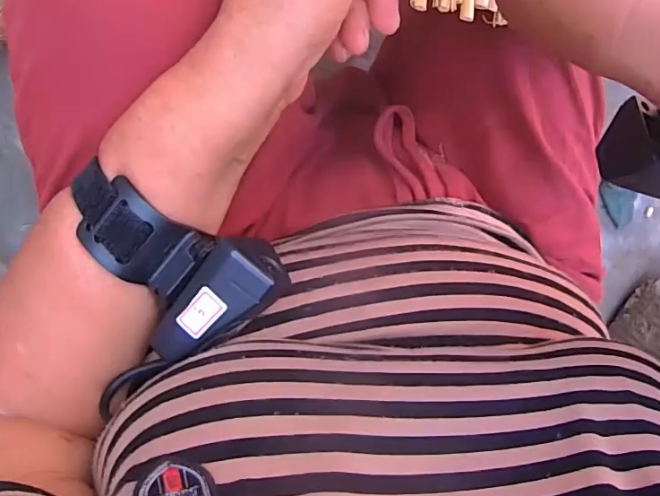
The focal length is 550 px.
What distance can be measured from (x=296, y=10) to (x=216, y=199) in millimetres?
92

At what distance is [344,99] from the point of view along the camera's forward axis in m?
0.386

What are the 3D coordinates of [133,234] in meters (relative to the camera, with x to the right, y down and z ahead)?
(-0.082, -0.003, 0.221)

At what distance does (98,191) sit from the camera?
0.221m

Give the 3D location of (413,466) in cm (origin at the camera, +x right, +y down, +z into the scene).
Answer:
(2.7, 7.4, 17.4)

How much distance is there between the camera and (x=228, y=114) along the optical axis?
0.214 meters

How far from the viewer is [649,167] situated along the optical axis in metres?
0.180

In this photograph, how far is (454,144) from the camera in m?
0.365

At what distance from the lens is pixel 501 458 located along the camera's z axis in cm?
17.9

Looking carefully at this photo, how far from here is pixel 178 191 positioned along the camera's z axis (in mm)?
224

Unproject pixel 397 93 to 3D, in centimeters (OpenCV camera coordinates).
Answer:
(4.9, -11.1, 38.6)

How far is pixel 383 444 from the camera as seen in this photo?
7.08 inches

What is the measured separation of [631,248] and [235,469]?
0.862m

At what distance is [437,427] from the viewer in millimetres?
188

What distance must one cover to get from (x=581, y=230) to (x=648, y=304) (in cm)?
55.1
